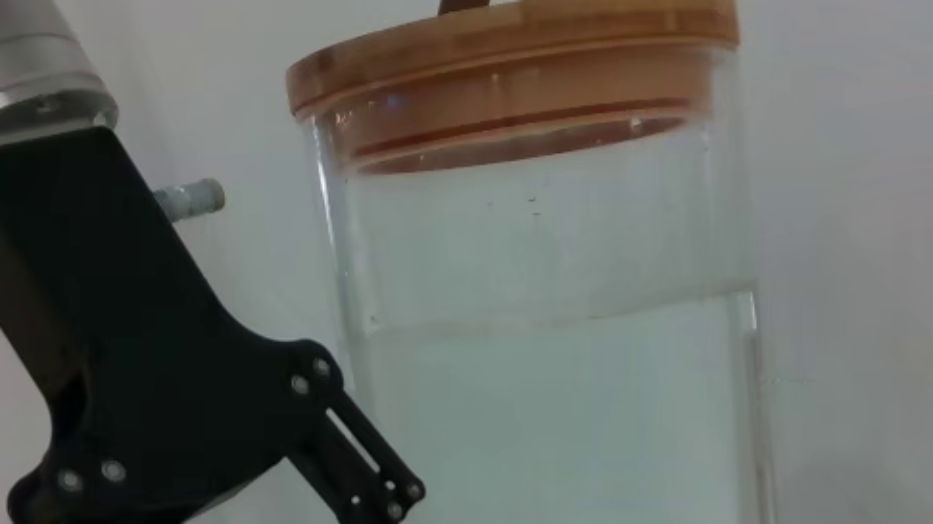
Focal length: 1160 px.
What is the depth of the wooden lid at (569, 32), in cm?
36.5
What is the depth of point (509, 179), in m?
0.354
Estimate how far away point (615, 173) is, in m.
0.355
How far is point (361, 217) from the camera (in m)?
0.382
